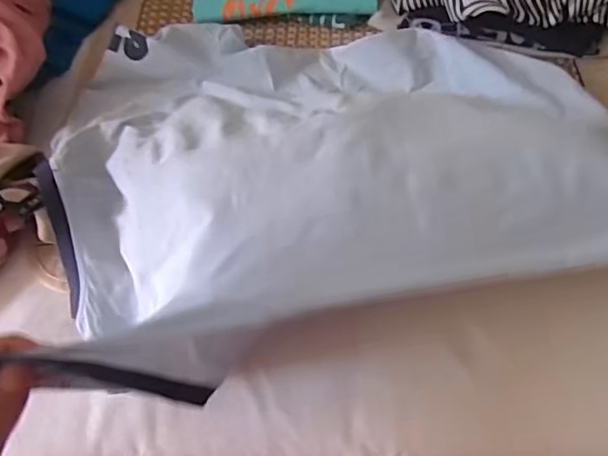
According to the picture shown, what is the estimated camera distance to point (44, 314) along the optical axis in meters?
0.497

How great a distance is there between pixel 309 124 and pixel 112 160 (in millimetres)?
203

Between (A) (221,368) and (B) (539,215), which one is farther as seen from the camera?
(B) (539,215)

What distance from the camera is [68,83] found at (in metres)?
0.656

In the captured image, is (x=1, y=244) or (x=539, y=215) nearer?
(x=539, y=215)

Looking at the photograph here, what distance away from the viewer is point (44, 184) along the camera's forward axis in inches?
19.20

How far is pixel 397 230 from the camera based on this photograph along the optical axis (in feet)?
1.199

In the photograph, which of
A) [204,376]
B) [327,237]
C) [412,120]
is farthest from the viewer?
[412,120]

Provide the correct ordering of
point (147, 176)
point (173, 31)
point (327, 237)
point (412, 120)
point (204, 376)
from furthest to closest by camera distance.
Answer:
point (173, 31)
point (147, 176)
point (412, 120)
point (327, 237)
point (204, 376)

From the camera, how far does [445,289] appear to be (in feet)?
1.198

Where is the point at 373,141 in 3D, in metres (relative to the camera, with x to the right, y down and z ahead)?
(0.057, -0.068, 0.399)

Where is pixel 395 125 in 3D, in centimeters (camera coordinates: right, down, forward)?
(7.5, -8.2, 40.4)

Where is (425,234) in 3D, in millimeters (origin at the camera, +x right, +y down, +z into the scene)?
(91, 5, 364)

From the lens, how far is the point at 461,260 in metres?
0.362

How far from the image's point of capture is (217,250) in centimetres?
36.8

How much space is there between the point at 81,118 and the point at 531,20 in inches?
19.99

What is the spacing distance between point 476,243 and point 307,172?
0.138 m

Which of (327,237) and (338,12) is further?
(338,12)

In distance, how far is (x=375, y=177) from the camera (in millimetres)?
381

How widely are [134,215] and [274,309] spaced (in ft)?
0.594

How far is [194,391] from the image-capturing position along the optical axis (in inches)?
12.35

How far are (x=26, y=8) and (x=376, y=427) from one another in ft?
1.981

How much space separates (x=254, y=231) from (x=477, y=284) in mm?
169
